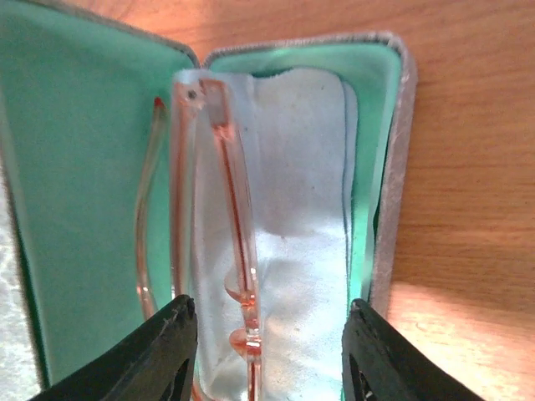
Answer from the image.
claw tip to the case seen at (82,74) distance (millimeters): 82
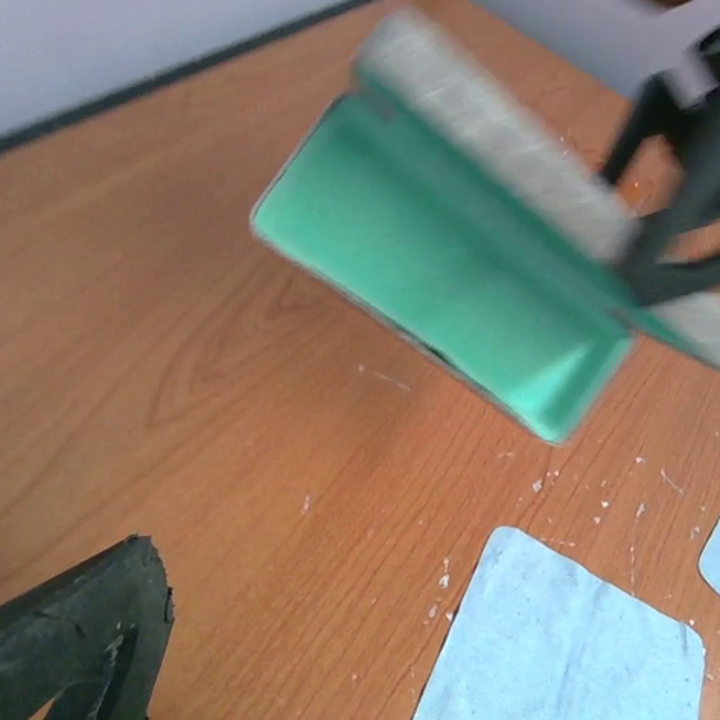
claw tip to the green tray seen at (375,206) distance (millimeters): 157
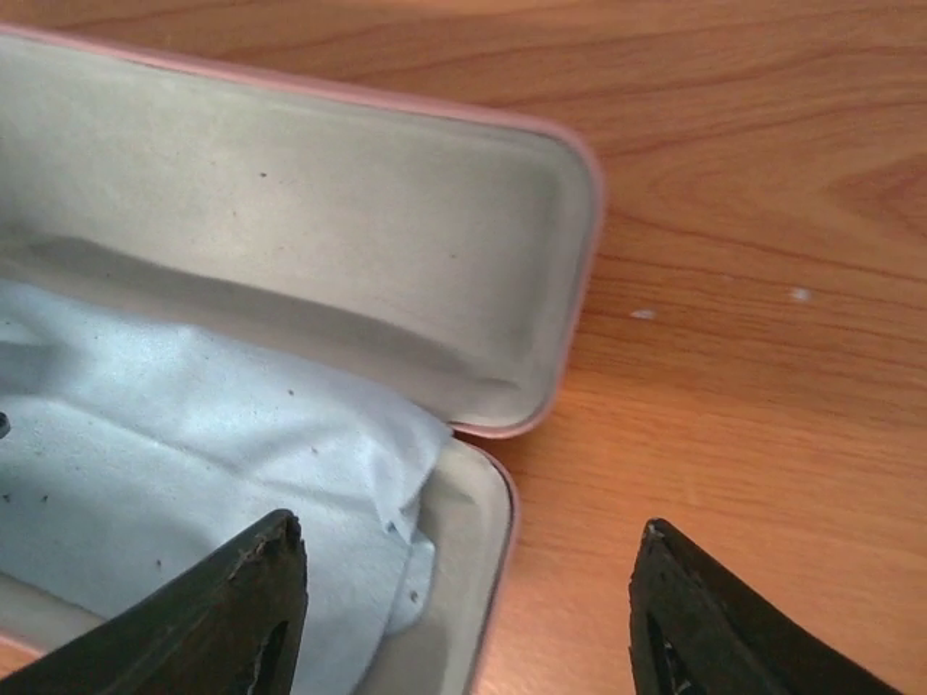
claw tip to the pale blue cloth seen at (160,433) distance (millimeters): 89
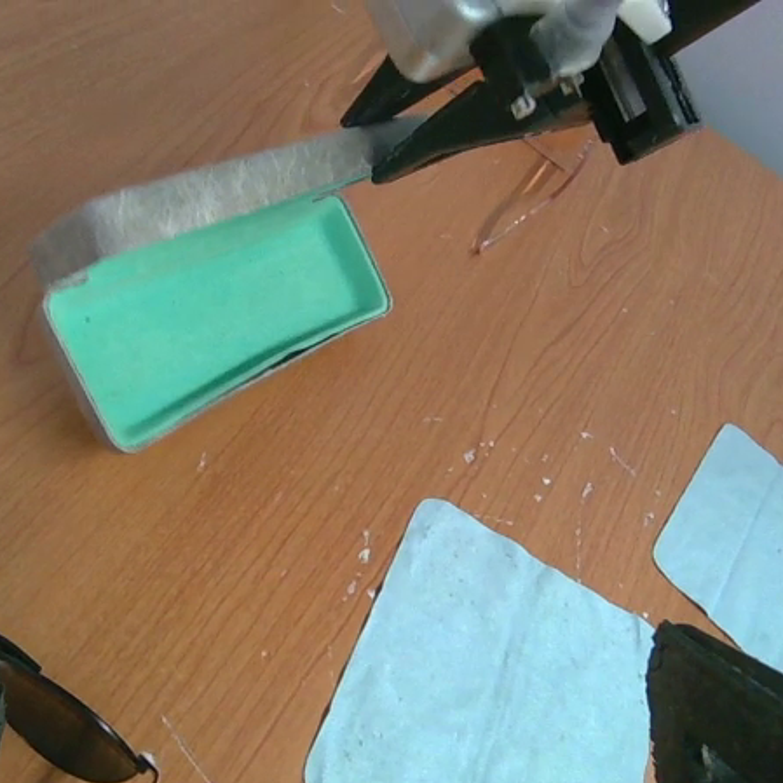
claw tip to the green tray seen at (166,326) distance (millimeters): 198
